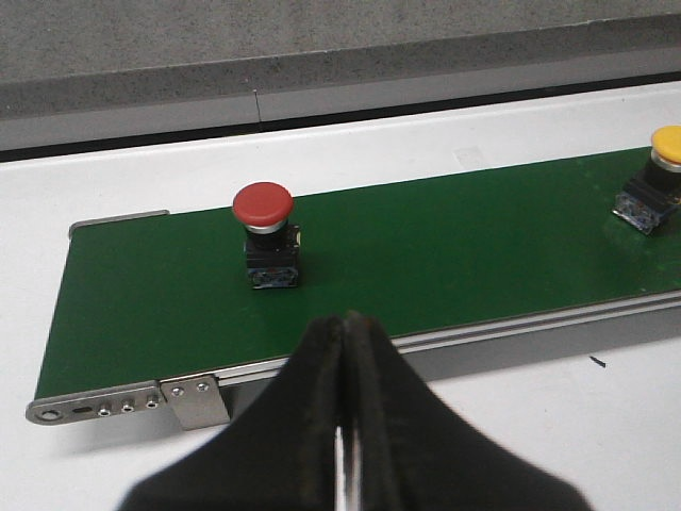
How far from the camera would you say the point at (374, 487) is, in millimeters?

69 millimeters

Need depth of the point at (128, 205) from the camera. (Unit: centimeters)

53.0 centimeters

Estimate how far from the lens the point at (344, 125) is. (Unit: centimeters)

61.6 centimeters

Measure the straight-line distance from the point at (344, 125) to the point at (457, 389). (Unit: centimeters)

34.2 centimeters

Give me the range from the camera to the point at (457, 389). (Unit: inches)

15.4 inches

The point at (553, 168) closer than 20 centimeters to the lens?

no

